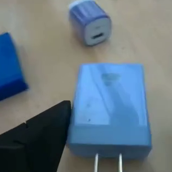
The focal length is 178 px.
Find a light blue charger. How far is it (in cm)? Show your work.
Position in the image: (110, 109)
Edges: (109, 63), (109, 157)
Apparent size = 157 - 63 = 94 px
Real size ≈ 5.7 cm
Depth = focal length · real size / apparent size = 178 · 5.7 / 94 = 10.8 cm
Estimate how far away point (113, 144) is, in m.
0.088
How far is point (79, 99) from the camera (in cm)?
10.5
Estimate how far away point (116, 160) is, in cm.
10.8
